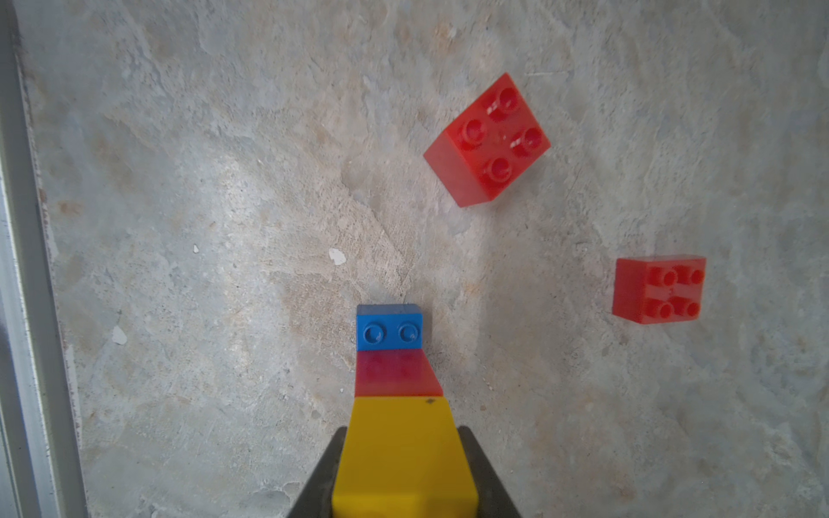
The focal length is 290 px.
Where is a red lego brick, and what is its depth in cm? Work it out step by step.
Pixel: (493, 141)
Endpoints: (460, 115), (517, 176)
Size in pixels = √((517 - 460)² + (176 - 115)²) = 83 px
Physical size ≈ 2.8 cm
Depth = focal length · physical size / size in pixels = 290 · 2.8 / 83 = 9.8 cm
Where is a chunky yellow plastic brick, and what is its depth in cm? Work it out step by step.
Pixel: (416, 446)
Endpoints: (341, 457), (465, 457)
Size in pixels = 465 - 341 = 124 px
Physical size ≈ 3.1 cm
Depth = focal length · physical size / size in pixels = 290 · 3.1 / 124 = 7.2 cm
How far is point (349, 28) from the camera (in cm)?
12.2
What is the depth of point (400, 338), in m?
0.130
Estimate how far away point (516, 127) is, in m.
0.097
